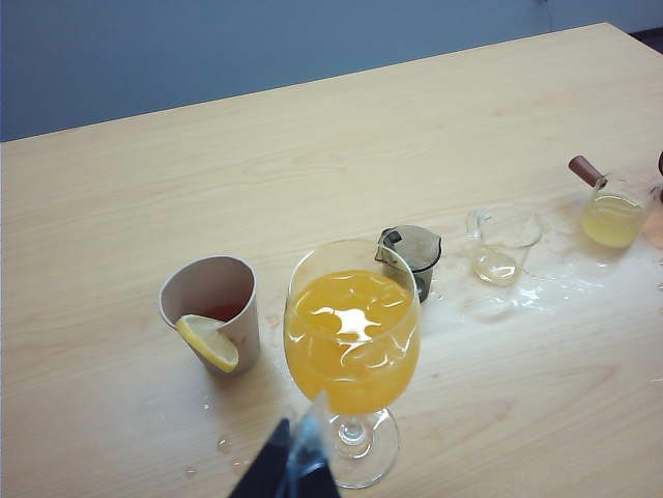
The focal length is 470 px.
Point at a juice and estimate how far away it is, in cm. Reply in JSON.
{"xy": [350, 332], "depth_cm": 24.6}
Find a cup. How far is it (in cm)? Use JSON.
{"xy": [502, 232], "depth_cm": 52.6}
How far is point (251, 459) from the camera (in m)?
0.374
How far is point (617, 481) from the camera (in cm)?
35.3
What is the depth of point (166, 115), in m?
0.703
